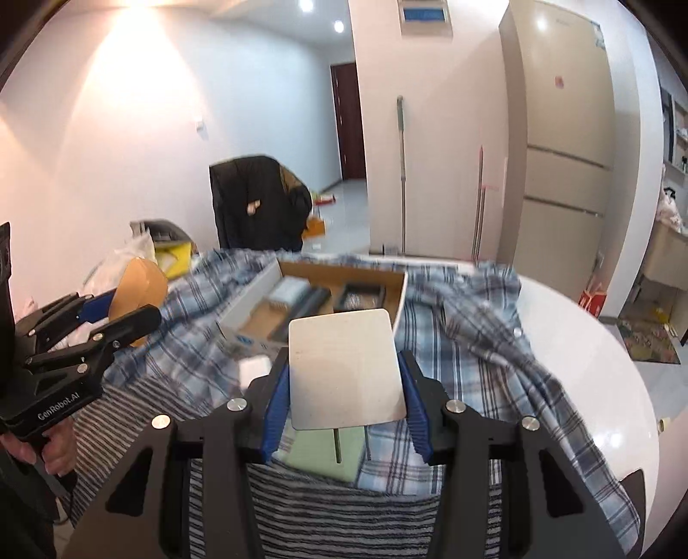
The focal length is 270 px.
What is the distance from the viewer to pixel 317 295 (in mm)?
426

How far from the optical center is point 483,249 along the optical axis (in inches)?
63.85

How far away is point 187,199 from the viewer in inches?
66.93

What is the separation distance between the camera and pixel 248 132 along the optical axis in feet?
7.032

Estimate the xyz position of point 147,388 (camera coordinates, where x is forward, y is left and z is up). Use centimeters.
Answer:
(26.1, 26.0, -13.4)

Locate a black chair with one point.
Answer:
[258, 202]

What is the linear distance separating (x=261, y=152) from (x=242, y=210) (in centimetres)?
129.8

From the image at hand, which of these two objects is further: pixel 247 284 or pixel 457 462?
pixel 247 284

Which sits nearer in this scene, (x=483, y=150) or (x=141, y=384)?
(x=141, y=384)

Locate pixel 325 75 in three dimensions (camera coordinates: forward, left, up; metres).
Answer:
(3.222, 0.281, 3.392)

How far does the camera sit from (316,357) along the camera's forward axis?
10.5 centimetres

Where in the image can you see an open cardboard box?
(400, 297)

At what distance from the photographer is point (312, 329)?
0.111 m

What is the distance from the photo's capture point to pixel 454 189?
150.2cm

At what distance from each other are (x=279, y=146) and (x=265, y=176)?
1554mm

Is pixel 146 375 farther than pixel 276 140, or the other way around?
pixel 276 140

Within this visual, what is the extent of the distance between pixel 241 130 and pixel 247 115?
0.662 ft

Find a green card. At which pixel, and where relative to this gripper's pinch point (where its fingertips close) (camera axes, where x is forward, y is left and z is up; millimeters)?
[323, 456], offset (85, 20, -125)

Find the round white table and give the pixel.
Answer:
(602, 357)

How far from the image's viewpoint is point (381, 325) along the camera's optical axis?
11.0 centimetres

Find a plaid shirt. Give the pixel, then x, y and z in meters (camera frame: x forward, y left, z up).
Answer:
(465, 327), at (0.316, -0.159, -0.052)

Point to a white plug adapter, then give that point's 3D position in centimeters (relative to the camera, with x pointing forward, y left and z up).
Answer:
[344,370], at (10.2, -0.1, -3.3)

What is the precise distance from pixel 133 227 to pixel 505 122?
1.874 meters
